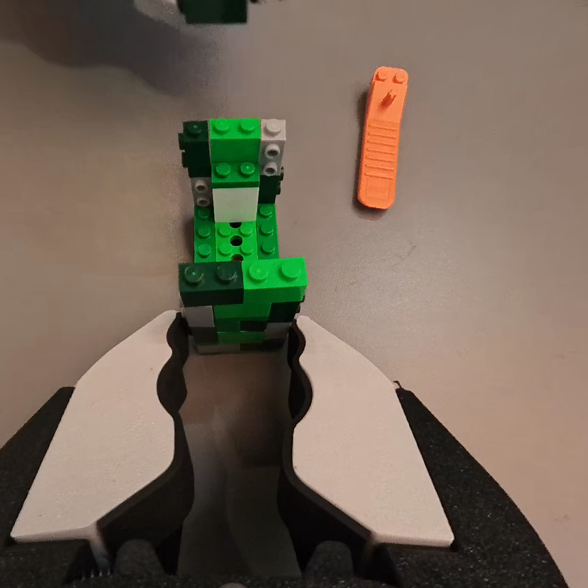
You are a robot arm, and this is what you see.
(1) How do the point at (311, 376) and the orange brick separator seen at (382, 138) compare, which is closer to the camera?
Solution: the point at (311, 376)
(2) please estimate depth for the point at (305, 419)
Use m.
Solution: 0.082 metres
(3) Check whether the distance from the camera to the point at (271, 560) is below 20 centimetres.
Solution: yep
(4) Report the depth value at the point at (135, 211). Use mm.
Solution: 164 millimetres
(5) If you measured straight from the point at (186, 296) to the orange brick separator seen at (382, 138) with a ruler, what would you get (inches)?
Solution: 5.4 inches
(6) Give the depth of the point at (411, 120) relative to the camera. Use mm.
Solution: 207 millimetres
